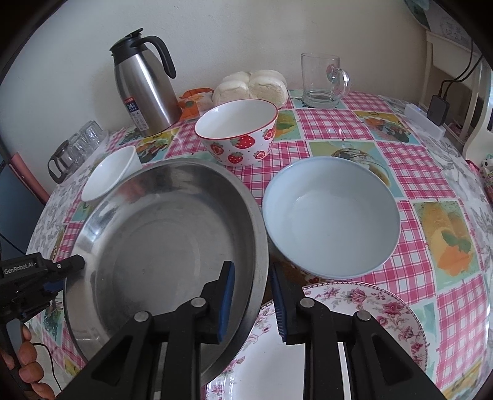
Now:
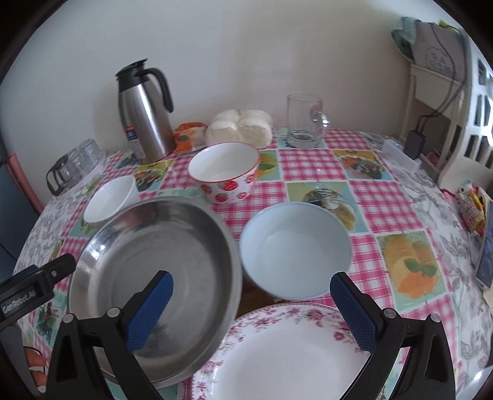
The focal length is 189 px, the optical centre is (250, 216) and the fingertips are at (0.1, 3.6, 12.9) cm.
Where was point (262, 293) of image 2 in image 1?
[291, 269]
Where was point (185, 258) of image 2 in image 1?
[194, 231]
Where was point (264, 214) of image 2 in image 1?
[289, 171]
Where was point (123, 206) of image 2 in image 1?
[122, 177]
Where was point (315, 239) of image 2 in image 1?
[353, 201]
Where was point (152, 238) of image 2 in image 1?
[155, 209]
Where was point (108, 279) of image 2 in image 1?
[108, 262]
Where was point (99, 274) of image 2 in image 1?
[97, 257]
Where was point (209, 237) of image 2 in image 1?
[224, 202]
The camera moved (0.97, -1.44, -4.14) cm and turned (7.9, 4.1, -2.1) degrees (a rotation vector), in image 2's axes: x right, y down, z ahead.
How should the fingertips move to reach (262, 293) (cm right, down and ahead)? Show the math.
Same point in image 1: (291, 269)
Lens distortion: small
Without the rotation = (291, 269) rotated by (-7.9, -4.1, 2.1) degrees = (276, 299)
Parallax in x = 276 - 262 = 14 px
Pixels from centre = 276 - 250 = 26 px
Depth = (focal length * move right - pixels from centre * move ahead) / parallax = (189 * 0.97 - 26 * (-4.14)) / 14 = (183.33 - (-107.64)) / 14 = 290.97 / 14 = 20.8 cm
Right of the camera: about 1.4 cm
Down from the camera: about 8.9 cm
Offset = (right, down, depth) - fingertips = (1.4, 8.9, 20.8) - (0.1, 3.6, 12.9) = (1.3, 5.3, 7.9) cm
If I closed now, would that point be between the fingertips? no
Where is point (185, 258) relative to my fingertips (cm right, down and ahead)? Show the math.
Same point in image 1: (194, 231)
Lens distortion: small
Without the rotation = (194, 231) rotated by (-7.9, -4.1, 2.1) degrees = (177, 256)
Parallax in x = 177 - 185 = -8 px, too small to triangulate
Depth by eye: about 20.9 cm
Right of the camera: about -7.6 cm
Down from the camera: about 4.9 cm
Offset = (right, down, depth) - fingertips = (-7.6, 4.9, 20.9) - (0.1, 3.6, 12.9) = (-7.7, 1.3, 8.0) cm
If I closed now, would that point be between the fingertips? no
